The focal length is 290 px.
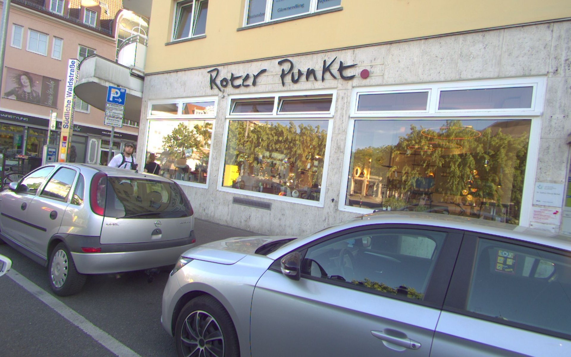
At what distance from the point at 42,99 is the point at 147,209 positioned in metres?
25.4

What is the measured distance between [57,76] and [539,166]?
28.9m

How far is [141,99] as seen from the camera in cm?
1042

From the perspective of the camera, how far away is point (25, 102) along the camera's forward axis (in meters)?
21.3

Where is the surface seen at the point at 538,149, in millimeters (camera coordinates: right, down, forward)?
(4107, -586, 4788)

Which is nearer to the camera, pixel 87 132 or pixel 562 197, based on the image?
pixel 562 197

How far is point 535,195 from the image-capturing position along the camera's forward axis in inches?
188

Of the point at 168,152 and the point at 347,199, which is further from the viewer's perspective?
the point at 168,152

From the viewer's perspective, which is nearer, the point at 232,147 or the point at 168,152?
the point at 232,147

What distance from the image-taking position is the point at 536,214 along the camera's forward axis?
4736 millimetres

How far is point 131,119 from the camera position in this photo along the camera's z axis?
15.9 metres

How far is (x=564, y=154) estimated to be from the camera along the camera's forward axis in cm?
458

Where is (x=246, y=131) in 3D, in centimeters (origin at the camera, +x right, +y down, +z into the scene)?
(-238, -308, 1712)

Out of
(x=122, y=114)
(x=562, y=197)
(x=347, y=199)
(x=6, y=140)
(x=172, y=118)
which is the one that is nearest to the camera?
(x=562, y=197)

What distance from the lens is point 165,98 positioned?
9.62 metres

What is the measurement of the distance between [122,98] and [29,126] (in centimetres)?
2039

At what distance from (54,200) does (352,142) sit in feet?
17.0

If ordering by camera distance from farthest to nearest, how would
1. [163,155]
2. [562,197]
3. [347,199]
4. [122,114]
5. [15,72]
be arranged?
[15,72] → [163,155] → [122,114] → [347,199] → [562,197]

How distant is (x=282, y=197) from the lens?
7205 mm

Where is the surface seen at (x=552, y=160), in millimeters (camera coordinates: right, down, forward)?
(4220, -395, 4655)

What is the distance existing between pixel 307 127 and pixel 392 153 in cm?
354

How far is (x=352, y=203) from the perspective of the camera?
24.0 ft

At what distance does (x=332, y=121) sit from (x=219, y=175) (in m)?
3.53
